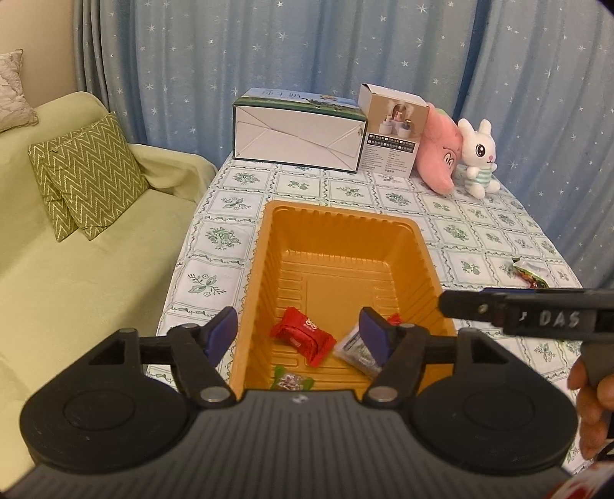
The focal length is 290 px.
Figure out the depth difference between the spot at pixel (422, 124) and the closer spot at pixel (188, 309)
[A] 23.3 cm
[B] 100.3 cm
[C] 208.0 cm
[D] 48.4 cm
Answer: A
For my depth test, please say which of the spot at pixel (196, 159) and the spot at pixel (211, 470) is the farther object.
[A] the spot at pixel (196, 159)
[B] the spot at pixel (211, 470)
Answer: A
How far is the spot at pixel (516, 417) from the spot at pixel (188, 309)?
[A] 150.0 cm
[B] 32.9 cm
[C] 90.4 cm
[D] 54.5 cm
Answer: B
